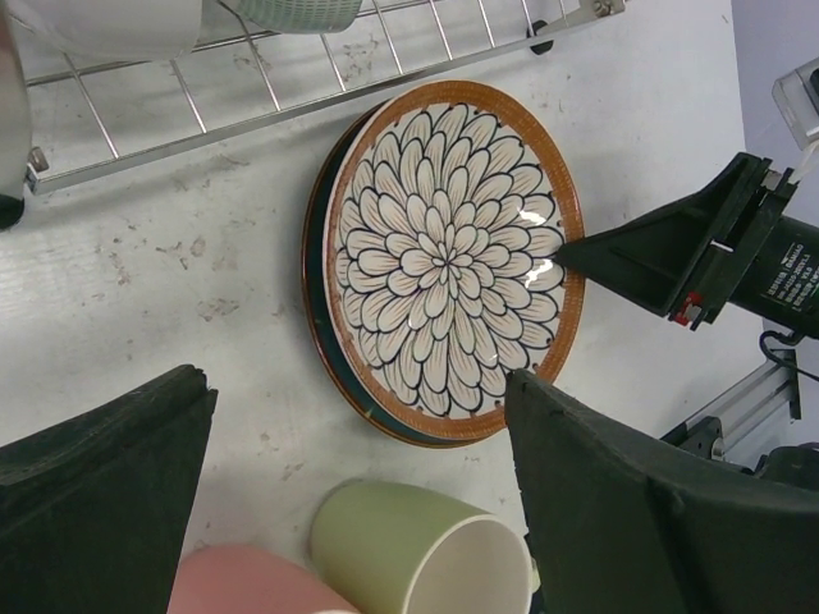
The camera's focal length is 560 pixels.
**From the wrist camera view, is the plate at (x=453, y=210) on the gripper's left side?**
no

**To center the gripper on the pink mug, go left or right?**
I'm going with left.

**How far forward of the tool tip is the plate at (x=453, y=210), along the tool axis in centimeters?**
18.8cm in the pointing direction.

